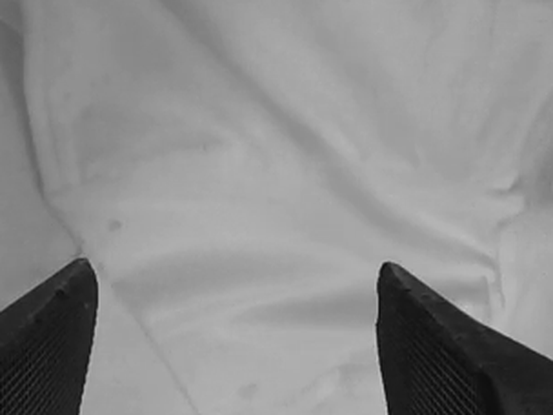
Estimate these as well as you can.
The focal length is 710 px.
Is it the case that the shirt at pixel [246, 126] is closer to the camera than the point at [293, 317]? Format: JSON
{"estimate": true}
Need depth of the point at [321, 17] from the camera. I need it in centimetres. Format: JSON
{"estimate_cm": 25.6}
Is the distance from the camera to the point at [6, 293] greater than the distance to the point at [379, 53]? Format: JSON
{"estimate": false}
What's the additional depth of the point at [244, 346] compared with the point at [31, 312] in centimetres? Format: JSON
{"estimate_cm": 20.9}
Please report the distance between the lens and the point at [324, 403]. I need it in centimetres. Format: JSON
{"estimate_cm": 37.5}
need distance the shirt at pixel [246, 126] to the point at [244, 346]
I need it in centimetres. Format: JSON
{"estimate_cm": 10.9}
